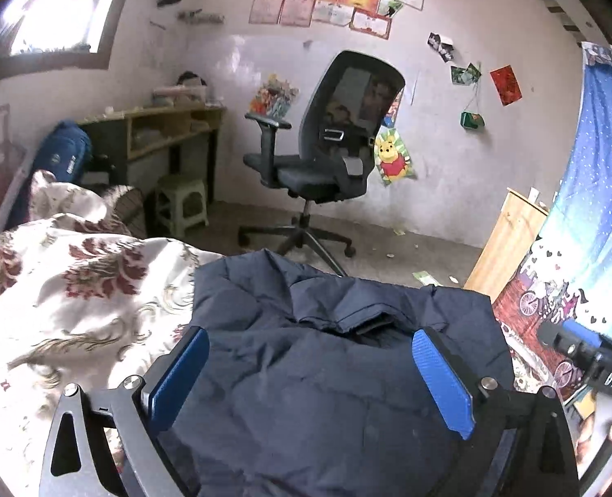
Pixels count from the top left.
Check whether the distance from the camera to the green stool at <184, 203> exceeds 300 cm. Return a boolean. false
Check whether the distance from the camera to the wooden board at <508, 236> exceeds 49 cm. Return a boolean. true
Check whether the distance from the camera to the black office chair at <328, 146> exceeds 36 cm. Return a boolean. true
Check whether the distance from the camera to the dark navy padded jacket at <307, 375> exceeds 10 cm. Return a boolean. true
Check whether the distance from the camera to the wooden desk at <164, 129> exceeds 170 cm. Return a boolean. false
